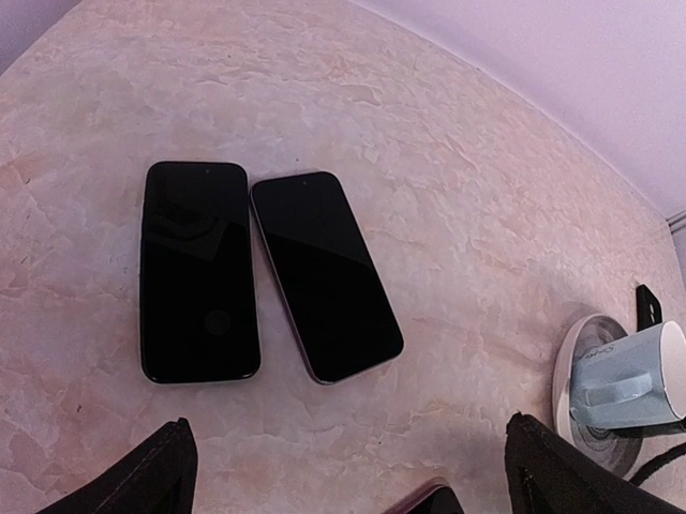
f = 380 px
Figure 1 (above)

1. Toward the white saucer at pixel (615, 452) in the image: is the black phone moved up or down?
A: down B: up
A
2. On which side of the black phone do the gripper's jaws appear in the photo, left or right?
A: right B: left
A
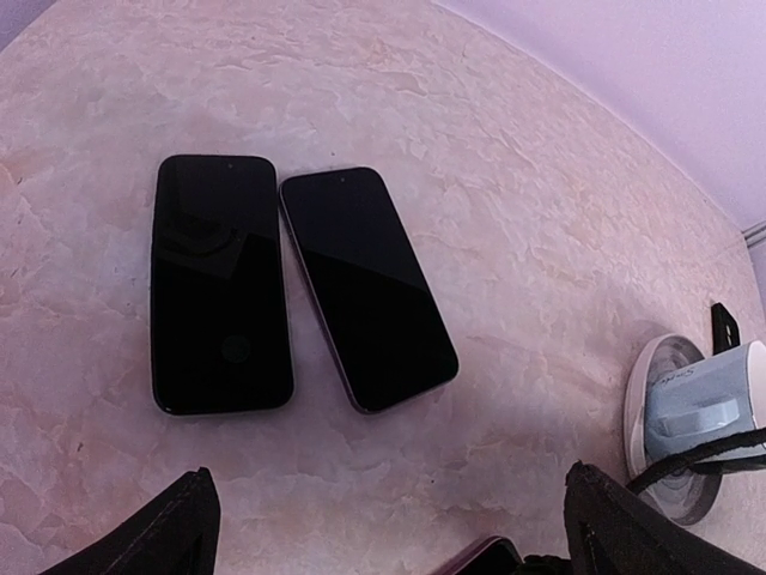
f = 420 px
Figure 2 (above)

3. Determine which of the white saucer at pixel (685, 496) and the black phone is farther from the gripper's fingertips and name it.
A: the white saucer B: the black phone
A
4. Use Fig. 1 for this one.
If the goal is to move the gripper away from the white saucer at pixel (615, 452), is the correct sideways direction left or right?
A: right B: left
B
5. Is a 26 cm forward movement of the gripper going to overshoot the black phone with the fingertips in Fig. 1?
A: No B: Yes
B
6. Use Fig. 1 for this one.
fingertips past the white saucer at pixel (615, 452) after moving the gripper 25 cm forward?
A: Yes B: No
A
